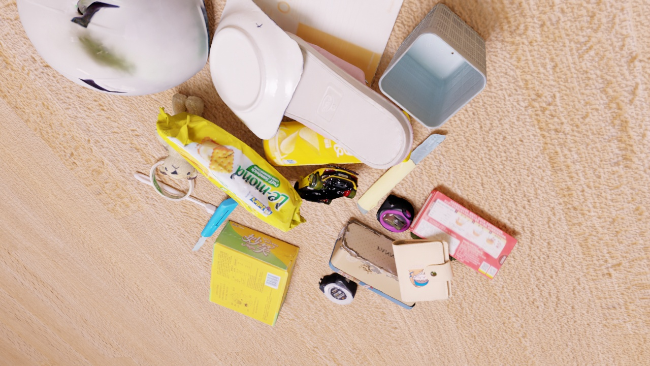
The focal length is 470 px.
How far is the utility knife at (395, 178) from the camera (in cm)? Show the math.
Edges: (359, 210), (437, 133)
Physical size across the line of sight ≈ 17.0 cm
Apparent size = √((437 - 359)² + (210 - 133)²) = 110 px
Distance from the camera = focal length · physical size / apparent size = 470 · 17.0 / 110 = 72.6 cm
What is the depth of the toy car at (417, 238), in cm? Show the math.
Edges: (410, 234), (455, 260)
Physical size across the line of sight ≈ 8.6 cm
Apparent size = √((455 - 410)² + (260 - 234)²) = 52 px
Distance from the camera = focal length · physical size / apparent size = 470 · 8.6 / 52 = 77.7 cm
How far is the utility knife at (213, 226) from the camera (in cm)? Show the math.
Edges: (234, 200), (192, 249)
Physical size across the line of sight ≈ 13.1 cm
Apparent size = √((234 - 192)² + (249 - 200)²) = 65 px
Distance from the camera = focal length · physical size / apparent size = 470 · 13.1 / 65 = 94.7 cm
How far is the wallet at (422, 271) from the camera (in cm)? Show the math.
Edges: (422, 239), (422, 301)
Physical size across the line of sight ≈ 9.6 cm
Apparent size = 301 - 239 = 62 px
Distance from the camera = focal length · physical size / apparent size = 470 · 9.6 / 62 = 72.8 cm
